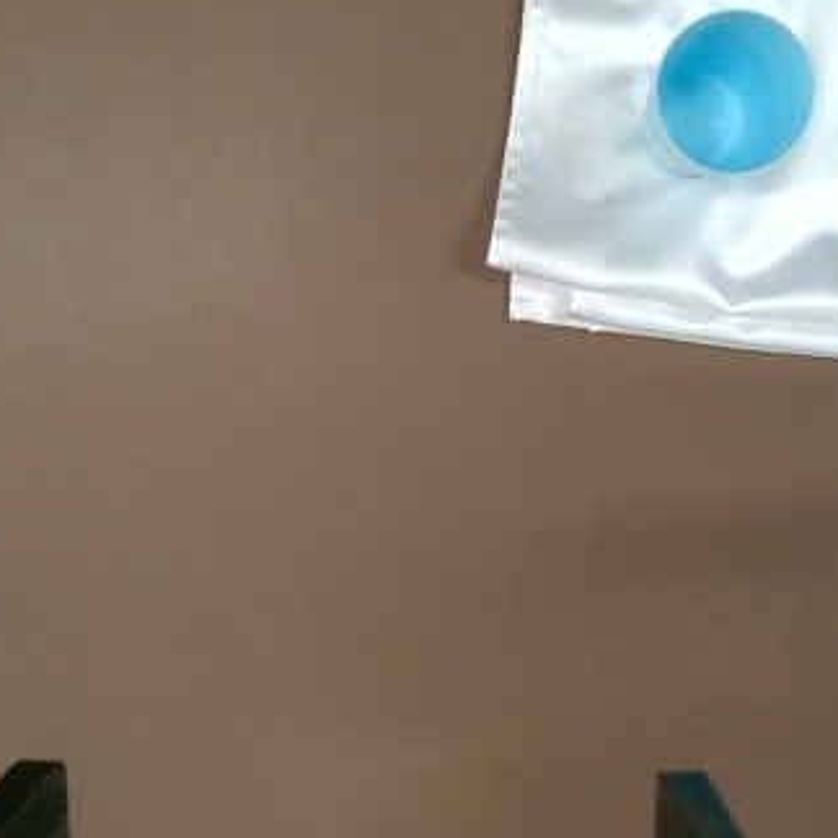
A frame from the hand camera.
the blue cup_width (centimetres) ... 7.6
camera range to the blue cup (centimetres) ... 47.5
